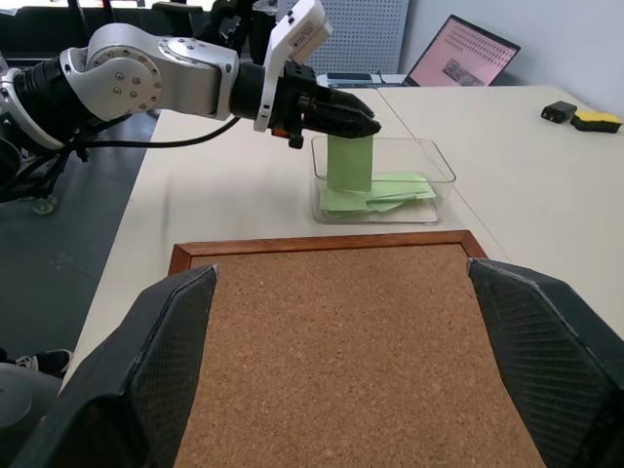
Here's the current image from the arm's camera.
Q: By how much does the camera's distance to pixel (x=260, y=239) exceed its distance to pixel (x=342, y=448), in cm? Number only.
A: 15.8
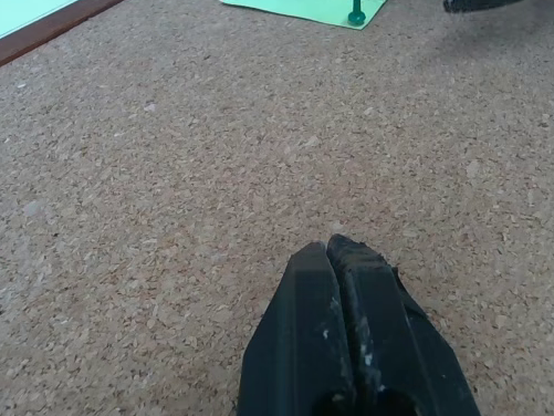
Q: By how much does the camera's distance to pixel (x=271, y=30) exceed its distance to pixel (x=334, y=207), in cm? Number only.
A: 7.4
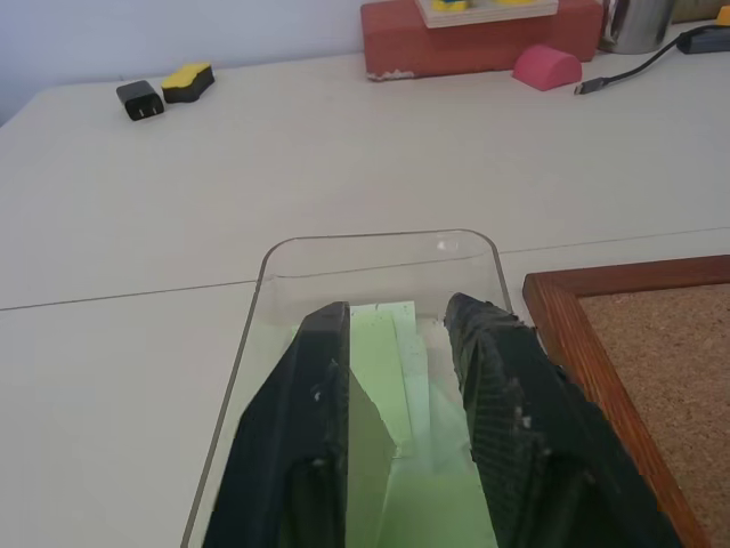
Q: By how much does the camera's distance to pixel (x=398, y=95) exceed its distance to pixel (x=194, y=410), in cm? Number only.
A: 26.6
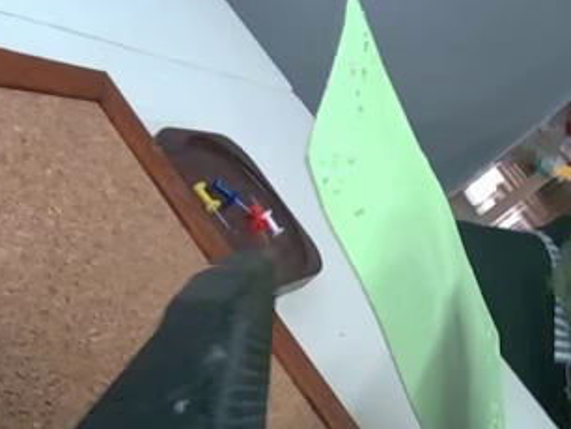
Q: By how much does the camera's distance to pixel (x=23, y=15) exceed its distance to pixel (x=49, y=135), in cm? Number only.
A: 7.3
